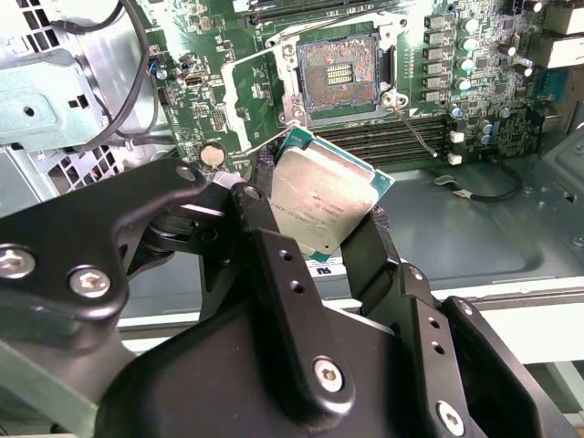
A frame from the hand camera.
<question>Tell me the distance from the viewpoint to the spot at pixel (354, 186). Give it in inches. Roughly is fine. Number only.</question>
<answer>6</answer>
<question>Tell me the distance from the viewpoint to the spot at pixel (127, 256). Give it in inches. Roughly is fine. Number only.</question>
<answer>3</answer>
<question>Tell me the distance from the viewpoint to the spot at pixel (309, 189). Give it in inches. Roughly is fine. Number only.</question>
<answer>6</answer>
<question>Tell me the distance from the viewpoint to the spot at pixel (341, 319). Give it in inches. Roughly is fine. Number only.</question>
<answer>3</answer>
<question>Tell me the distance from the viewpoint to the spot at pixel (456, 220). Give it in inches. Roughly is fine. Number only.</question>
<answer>10</answer>
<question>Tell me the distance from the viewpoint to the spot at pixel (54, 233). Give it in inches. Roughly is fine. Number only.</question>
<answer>3</answer>
